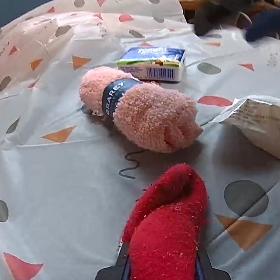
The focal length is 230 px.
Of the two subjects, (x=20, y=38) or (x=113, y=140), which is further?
(x=20, y=38)

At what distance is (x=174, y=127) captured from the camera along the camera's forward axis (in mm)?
164

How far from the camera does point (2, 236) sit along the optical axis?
0.414 feet

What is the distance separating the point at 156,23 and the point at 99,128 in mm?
377

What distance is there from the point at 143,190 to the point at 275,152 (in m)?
0.11

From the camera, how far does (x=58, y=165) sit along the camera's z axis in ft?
0.60

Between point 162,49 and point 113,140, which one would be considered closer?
point 113,140

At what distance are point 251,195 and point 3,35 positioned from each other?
0.69 metres

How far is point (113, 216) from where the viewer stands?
141 millimetres

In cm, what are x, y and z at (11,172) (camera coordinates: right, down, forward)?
(-11.4, 2.3, 18.3)

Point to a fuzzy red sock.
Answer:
(168, 228)

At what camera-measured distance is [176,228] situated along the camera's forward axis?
102mm

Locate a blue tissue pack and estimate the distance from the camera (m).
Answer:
[152, 63], 0.255 m

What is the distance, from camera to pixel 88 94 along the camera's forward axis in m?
0.22

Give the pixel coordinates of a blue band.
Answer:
(115, 93)

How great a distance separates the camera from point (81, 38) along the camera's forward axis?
1.075ft

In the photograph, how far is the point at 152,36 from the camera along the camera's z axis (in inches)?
16.13

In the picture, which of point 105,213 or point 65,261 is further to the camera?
point 105,213

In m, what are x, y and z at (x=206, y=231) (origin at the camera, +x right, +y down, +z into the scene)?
(0.039, 0.053, 0.125)

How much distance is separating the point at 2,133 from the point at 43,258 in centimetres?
16.7
